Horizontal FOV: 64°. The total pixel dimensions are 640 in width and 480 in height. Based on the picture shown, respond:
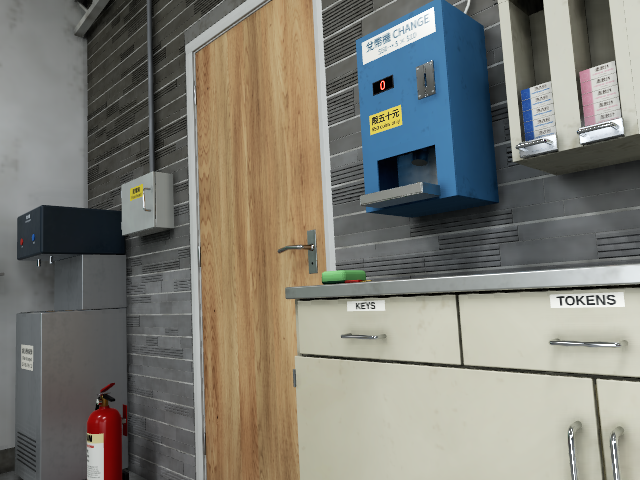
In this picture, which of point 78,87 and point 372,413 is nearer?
point 372,413

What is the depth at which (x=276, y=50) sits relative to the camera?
1.946 meters

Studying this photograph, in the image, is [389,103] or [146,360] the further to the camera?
[146,360]

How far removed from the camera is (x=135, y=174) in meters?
2.734

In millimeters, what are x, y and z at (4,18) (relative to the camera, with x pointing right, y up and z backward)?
(-1830, 1285, -2982)

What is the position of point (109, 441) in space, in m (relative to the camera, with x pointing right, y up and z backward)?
(-0.930, -0.890, -2.272)

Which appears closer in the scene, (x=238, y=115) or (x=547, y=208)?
(x=547, y=208)

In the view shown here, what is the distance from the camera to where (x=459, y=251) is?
4.396ft

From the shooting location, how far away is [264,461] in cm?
190.8

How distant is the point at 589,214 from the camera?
1.119m

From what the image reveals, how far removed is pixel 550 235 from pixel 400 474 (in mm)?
625

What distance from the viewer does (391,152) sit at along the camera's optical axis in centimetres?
125.8

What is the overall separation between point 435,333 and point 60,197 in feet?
9.288

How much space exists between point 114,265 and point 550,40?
7.751 feet

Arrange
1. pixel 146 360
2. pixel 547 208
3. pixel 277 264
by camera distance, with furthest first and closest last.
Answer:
pixel 146 360, pixel 277 264, pixel 547 208

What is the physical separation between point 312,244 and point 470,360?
3.114 ft

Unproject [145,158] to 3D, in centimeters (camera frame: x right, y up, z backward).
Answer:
(-90.0, 42.1, -265.2)

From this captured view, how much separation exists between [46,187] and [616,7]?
302.8 cm

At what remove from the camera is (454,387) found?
886 millimetres

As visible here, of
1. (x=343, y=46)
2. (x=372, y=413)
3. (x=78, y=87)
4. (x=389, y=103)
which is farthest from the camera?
(x=78, y=87)

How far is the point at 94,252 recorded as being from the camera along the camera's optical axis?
2.644m

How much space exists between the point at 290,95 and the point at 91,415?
5.422 ft

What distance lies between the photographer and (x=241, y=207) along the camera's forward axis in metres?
2.070
